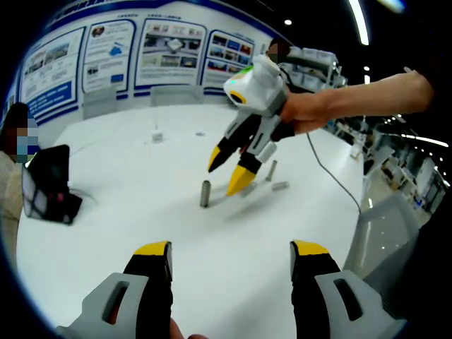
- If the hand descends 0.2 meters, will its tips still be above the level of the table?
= No
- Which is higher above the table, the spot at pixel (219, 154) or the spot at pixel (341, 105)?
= spot at pixel (341, 105)
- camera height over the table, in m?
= 0.213
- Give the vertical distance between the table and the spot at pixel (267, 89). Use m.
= 0.215
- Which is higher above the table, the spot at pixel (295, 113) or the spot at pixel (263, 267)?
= spot at pixel (295, 113)
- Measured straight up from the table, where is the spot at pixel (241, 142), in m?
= 0.117
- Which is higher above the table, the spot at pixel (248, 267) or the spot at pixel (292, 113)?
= spot at pixel (292, 113)
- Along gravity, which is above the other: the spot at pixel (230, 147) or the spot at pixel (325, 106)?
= spot at pixel (325, 106)
